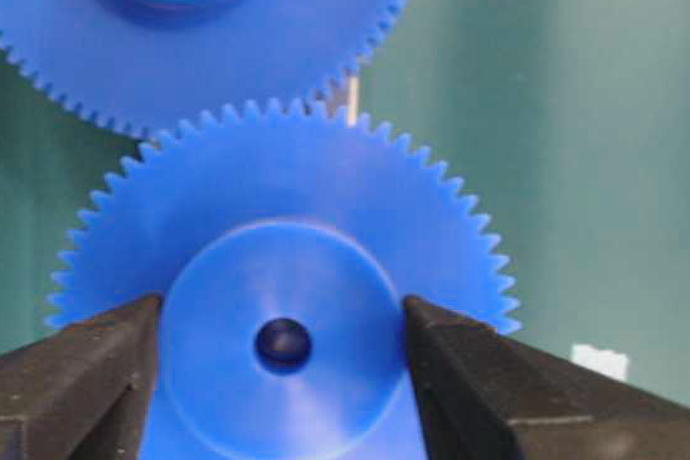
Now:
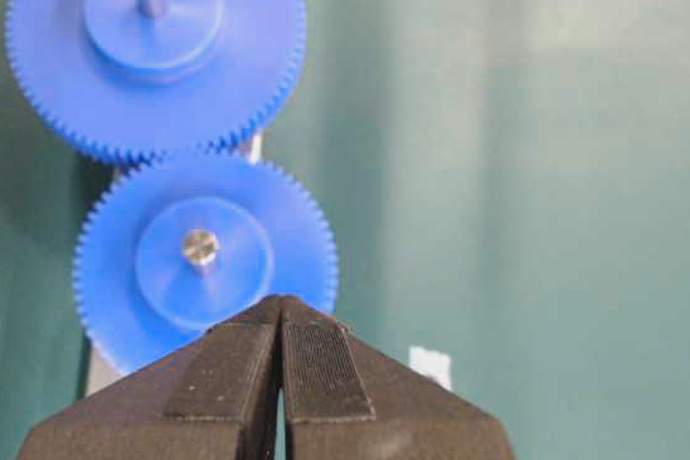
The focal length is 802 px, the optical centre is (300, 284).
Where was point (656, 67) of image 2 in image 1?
out of view
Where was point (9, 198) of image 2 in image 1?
out of view
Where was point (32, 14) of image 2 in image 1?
out of view
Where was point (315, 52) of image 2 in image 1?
out of view
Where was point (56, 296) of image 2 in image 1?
hidden
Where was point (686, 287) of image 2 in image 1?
out of view
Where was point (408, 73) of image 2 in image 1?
out of view
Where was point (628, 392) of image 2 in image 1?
out of view
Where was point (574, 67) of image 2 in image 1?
out of view
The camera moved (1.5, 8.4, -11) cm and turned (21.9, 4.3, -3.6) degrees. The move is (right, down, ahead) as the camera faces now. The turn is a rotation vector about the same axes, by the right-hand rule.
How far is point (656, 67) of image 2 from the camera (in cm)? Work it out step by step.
Match in image 1: out of view, so can't triangulate
Depth ≈ 39.2 cm
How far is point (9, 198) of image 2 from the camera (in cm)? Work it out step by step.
Match in image 1: out of view, so can't triangulate
Depth ≈ 35.7 cm
